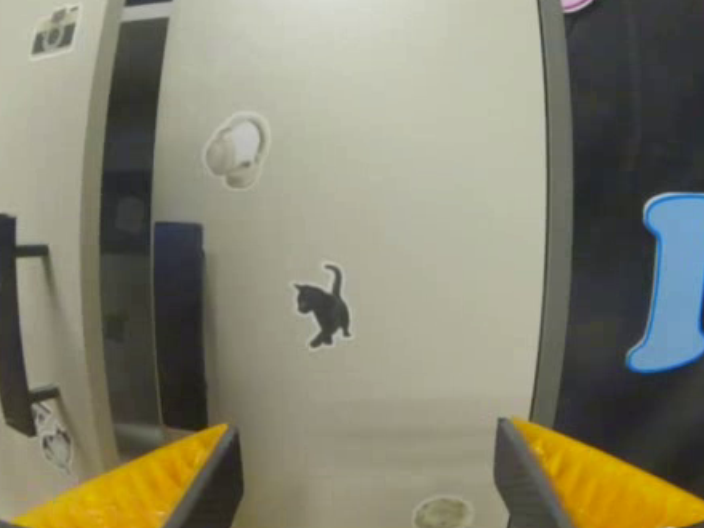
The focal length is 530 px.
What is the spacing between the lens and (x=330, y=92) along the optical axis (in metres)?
0.303

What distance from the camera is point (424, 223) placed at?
30.4 centimetres

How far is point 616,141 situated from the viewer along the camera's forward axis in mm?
648

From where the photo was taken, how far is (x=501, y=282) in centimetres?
30.3

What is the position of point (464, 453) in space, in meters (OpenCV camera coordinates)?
(0.074, 0.146, 0.316)

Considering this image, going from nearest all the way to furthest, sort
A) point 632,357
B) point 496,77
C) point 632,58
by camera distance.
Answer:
point 496,77, point 632,58, point 632,357

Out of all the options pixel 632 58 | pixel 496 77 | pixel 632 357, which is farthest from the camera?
pixel 632 357

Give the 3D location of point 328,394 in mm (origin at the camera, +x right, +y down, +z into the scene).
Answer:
(-15, 96, 319)

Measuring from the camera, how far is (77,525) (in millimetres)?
88

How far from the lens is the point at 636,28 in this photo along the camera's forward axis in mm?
605

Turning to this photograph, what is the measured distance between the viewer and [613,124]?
64.3cm

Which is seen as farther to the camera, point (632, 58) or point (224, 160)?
point (632, 58)

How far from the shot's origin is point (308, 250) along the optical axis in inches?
12.32

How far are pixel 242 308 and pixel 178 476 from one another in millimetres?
204

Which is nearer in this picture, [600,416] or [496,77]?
[496,77]

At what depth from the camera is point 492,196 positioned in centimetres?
29.8

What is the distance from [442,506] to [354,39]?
1.200 feet

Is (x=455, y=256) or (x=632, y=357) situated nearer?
(x=455, y=256)

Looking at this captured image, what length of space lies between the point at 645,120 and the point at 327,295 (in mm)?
608

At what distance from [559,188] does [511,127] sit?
53mm

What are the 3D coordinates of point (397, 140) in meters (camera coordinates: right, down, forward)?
(0.028, -0.086, 0.301)

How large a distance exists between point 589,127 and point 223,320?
23.50 inches

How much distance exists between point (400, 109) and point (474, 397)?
21.2 cm
